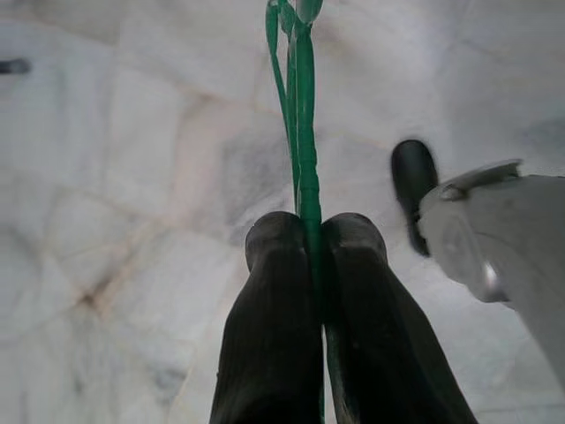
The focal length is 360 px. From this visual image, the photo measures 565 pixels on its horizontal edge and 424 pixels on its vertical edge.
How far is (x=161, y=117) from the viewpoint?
63.5cm

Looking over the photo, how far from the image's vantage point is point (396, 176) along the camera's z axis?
558mm

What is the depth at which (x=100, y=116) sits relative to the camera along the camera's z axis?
0.694 m

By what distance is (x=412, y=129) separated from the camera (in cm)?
55.7

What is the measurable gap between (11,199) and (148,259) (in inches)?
15.91

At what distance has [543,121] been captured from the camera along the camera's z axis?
1.710ft

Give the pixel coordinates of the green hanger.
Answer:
(300, 132)

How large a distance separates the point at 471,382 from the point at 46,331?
0.895 metres

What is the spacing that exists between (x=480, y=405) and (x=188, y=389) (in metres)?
0.556

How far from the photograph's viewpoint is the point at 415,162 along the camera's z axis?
1.770 feet

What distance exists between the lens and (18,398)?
2.795 ft

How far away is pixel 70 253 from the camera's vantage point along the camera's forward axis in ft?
2.578

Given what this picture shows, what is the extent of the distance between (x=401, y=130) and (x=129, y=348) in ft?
2.289

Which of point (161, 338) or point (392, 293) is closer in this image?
point (392, 293)

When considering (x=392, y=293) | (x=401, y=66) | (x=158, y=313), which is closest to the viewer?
(x=392, y=293)

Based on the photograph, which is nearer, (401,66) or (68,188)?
(401,66)

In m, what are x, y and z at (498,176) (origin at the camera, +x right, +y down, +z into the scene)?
(0.143, -0.025, 0.237)

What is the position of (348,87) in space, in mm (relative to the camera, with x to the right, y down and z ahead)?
(100, -199, 563)
